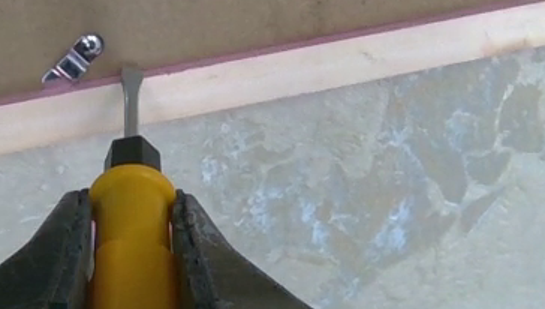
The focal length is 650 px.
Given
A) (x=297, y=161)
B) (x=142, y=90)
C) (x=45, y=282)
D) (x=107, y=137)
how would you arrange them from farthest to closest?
1. (x=297, y=161)
2. (x=107, y=137)
3. (x=142, y=90)
4. (x=45, y=282)

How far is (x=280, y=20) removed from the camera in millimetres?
204

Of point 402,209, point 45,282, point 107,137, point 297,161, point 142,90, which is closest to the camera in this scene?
point 45,282

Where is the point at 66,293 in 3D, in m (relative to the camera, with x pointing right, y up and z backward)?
(-0.027, -0.018, -0.084)

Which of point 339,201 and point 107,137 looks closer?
point 107,137

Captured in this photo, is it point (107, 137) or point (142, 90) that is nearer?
point (142, 90)

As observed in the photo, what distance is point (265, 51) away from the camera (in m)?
0.20

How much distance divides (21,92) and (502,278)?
211 millimetres

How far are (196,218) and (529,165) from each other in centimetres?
19.0

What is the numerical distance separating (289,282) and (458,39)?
10.7 centimetres

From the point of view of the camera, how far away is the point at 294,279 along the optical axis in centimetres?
25.9

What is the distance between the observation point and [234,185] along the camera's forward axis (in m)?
0.23

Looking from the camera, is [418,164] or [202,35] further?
[418,164]

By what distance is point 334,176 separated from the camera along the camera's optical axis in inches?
9.68

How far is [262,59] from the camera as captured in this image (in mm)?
198

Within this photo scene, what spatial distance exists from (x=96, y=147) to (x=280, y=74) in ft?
0.21

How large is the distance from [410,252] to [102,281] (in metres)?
0.18

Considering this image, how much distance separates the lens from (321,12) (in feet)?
0.68

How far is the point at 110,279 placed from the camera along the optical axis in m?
0.11

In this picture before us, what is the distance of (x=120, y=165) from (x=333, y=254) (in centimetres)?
14.2

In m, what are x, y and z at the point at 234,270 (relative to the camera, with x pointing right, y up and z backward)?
(-0.006, -0.017, -0.097)

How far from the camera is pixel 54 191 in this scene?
21.0 centimetres

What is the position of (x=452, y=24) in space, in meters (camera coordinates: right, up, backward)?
(0.056, 0.042, -0.218)
